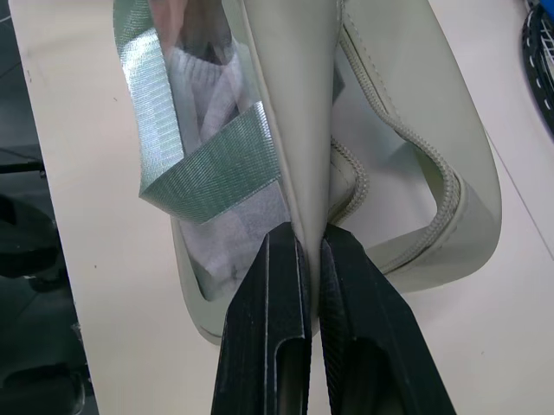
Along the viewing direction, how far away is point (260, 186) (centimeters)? 11 centimeters
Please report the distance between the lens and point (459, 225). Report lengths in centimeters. 9 centimeters
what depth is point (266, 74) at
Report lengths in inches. 3 inches
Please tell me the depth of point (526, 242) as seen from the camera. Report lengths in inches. 12 inches
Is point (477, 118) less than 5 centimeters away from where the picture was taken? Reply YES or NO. NO
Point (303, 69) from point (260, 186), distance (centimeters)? 4 centimeters
